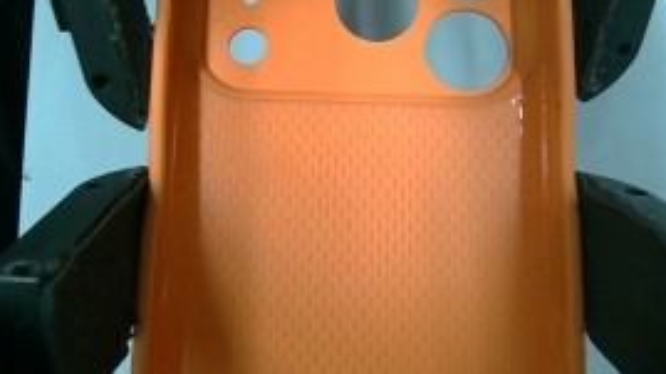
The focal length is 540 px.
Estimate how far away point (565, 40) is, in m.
0.084
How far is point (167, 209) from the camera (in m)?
0.087
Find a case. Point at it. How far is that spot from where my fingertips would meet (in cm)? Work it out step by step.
Where the fingertips would meet: at (344, 189), depth ≈ 11.2 cm
Case: at (360, 234), depth ≈ 8.9 cm
Forward = object depth − fingertip depth = 8.9 − 11.2 = -2.3 cm
Right of the fingertips ≈ 0.1 cm
Down from the fingertips ≈ 0.6 cm
Straight-line distance = √(forward² + right² + down²) = √((-2.3)² + 0.1² + 0.6²) = 2.4 cm
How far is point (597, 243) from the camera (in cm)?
7.9
